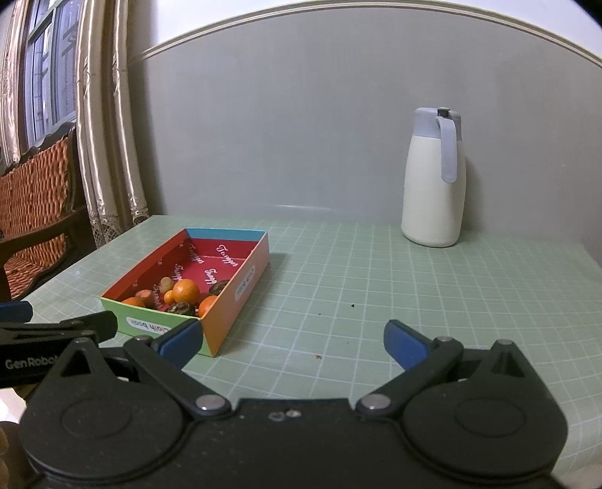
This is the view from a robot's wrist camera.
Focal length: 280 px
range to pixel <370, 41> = 451mm.
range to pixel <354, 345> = 291mm.
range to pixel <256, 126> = 620mm.
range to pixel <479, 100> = 428mm.
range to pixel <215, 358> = 281mm.
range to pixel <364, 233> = 560mm.
